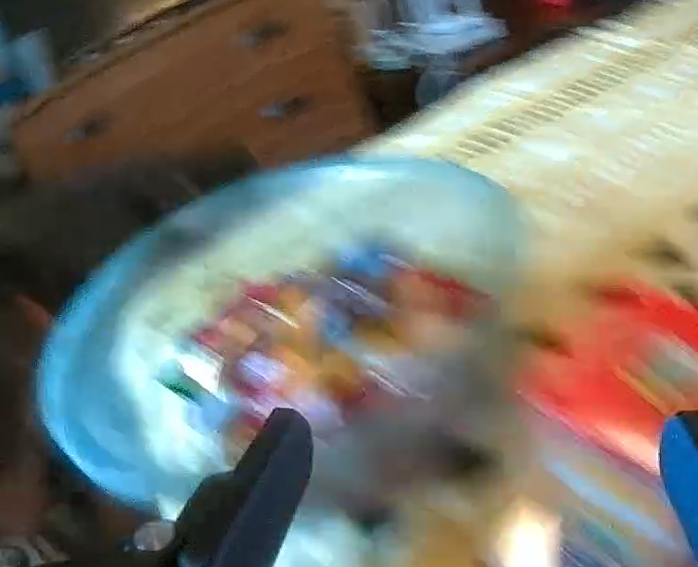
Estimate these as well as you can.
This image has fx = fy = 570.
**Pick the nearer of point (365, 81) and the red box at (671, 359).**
The red box at (671, 359)

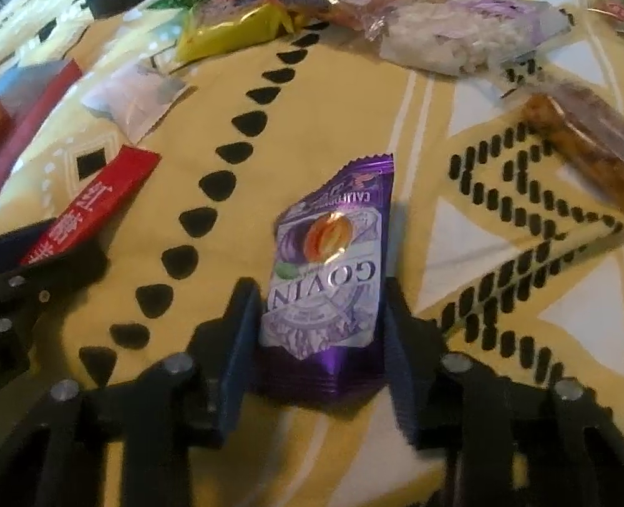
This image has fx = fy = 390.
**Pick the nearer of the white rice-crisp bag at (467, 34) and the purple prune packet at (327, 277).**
The purple prune packet

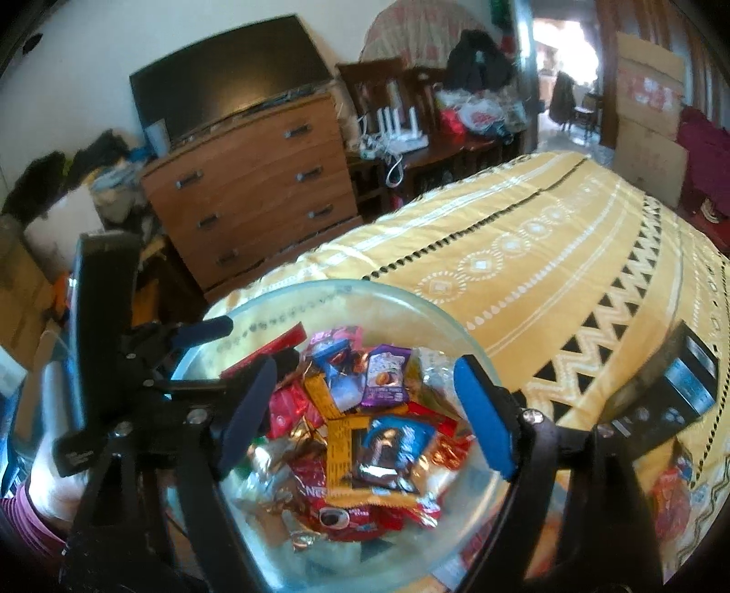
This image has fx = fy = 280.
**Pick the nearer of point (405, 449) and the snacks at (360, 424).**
Point (405, 449)

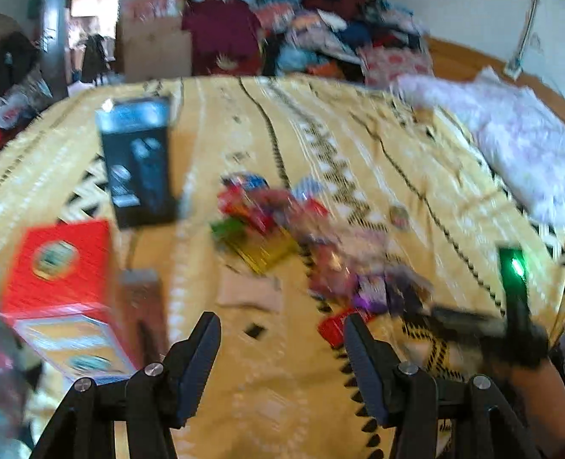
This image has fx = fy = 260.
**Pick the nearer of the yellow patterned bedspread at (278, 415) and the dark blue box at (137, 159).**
The yellow patterned bedspread

